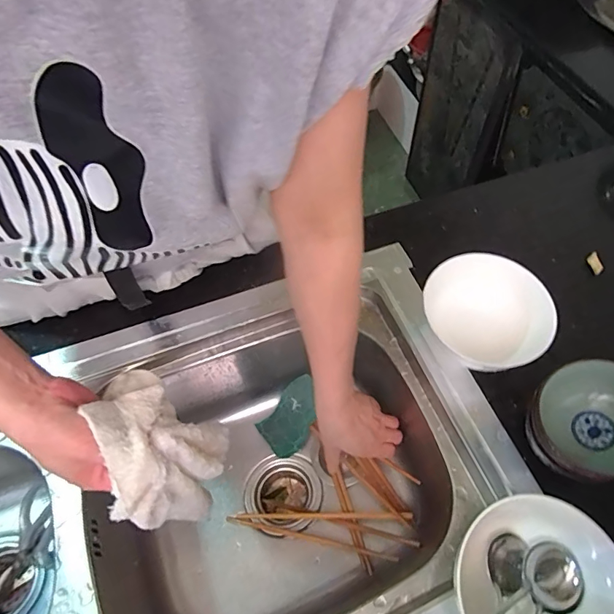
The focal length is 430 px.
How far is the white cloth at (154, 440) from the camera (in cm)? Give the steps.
Endpoints: (147, 370), (147, 530)
True size ≈ 15.7 cm
Size in the image = 530 − 370 = 160 px
Distance = focal length × true size ÷ size in the image = 430 × 15.7 ÷ 160 = 42.2 cm
